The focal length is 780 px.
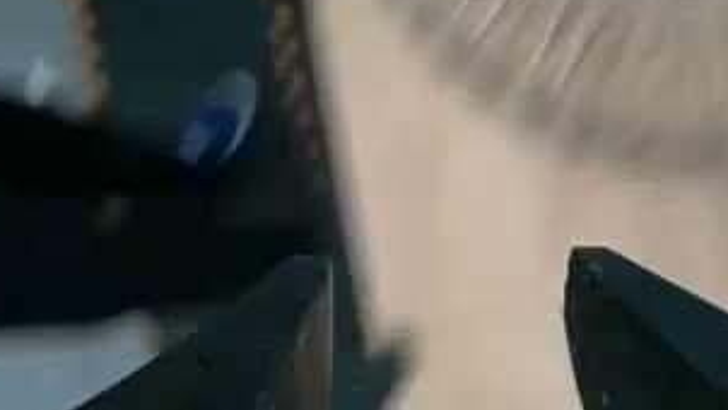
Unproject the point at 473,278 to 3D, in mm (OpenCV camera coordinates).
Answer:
(56, 37, 401)

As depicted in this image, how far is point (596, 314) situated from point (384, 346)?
33.0cm

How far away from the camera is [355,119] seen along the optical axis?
42.5 cm

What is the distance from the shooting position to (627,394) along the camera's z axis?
3.58 inches

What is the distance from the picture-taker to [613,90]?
14.43 inches

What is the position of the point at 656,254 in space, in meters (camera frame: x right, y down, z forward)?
(0.137, 0.023, 0.364)

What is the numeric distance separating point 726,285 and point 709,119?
0.248 feet

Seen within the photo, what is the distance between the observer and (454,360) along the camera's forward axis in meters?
0.41

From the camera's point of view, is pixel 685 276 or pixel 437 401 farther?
pixel 437 401

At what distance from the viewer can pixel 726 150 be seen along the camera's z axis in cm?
34.7

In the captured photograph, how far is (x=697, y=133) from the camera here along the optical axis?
0.35 metres

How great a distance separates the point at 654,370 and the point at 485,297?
318mm

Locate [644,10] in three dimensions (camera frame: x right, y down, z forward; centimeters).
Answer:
(13.3, -9.2, 35.8)

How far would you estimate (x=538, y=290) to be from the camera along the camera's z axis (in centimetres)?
38.7

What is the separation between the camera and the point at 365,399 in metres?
0.42

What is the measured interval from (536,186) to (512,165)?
1.6 centimetres

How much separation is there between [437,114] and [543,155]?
0.195 feet

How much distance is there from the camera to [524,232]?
1.277ft

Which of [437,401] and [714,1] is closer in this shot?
[714,1]

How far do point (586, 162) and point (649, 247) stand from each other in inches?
1.92
